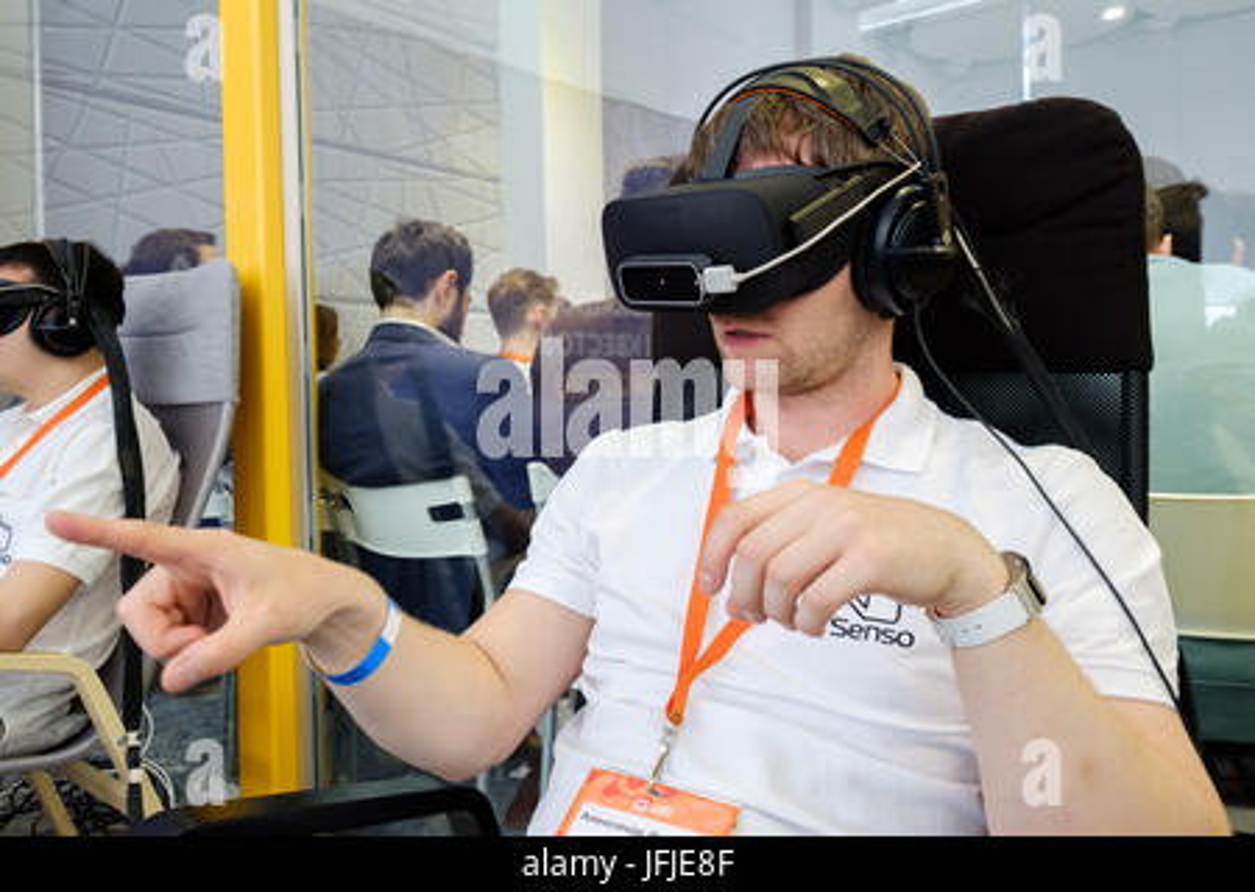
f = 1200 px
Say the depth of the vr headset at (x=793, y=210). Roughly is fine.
about 0.78 metres

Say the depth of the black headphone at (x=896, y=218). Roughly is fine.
about 0.81 metres

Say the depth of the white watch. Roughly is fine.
about 0.63 metres

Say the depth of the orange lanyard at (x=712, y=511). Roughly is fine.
about 0.90 metres

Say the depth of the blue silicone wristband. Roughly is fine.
about 0.79 metres

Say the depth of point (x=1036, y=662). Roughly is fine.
about 0.64 metres

